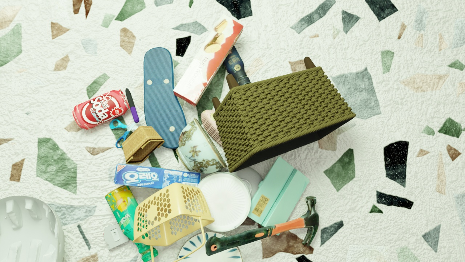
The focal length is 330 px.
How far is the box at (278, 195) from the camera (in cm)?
92.7
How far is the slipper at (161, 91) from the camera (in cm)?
97.0
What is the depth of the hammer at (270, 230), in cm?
88.4
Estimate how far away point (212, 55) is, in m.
0.920
